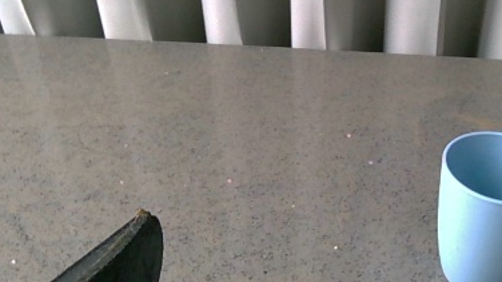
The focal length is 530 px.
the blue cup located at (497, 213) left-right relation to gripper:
Right
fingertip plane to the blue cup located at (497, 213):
17.4 cm
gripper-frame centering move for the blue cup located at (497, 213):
Right 9.8 cm / down 14.2 cm
